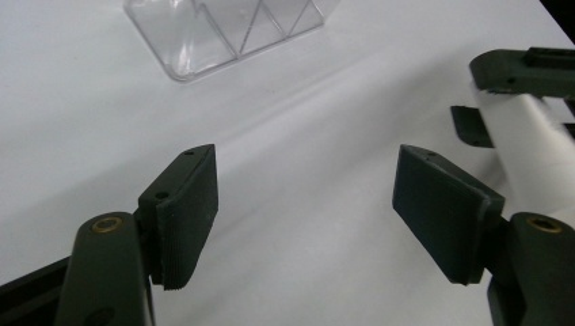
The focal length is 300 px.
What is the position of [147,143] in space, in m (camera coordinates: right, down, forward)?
(-0.073, -0.010, 0.153)

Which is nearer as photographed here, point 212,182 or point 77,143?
point 212,182

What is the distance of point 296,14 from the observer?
213mm

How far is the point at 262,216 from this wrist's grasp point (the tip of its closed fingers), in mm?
66

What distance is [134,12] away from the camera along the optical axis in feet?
0.554

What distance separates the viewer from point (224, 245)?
0.507 feet

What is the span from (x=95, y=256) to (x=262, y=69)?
0.156 m

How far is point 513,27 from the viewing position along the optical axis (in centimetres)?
34.9

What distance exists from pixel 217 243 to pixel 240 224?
16 mm

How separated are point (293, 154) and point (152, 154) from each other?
0.265ft

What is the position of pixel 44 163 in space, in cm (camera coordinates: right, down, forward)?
(-11.1, 0.0, 13.3)

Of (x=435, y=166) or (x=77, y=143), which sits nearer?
(x=435, y=166)

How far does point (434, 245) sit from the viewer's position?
0.087m

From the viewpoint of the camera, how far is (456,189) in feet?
0.256

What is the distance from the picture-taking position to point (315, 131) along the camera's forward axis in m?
0.196

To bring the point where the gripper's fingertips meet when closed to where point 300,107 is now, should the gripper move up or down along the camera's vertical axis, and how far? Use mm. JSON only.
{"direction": "up", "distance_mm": 39}

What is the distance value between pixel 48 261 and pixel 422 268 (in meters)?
0.211

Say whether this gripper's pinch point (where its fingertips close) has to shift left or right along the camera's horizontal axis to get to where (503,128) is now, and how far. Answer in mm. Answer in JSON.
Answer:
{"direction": "right", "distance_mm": 84}

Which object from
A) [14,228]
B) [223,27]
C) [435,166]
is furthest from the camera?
[223,27]

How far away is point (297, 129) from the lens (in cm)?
19.1

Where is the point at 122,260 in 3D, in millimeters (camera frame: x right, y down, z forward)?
(-34, 20, 60)

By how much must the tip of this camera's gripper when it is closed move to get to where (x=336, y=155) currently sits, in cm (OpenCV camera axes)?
(2.3, -0.7, 8.6)

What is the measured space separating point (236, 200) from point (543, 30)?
462mm

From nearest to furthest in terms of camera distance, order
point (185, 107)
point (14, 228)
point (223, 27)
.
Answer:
point (14, 228) → point (185, 107) → point (223, 27)

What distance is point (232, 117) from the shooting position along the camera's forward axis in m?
0.175

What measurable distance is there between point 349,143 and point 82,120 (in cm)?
15.6

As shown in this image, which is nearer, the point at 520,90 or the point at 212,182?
the point at 212,182
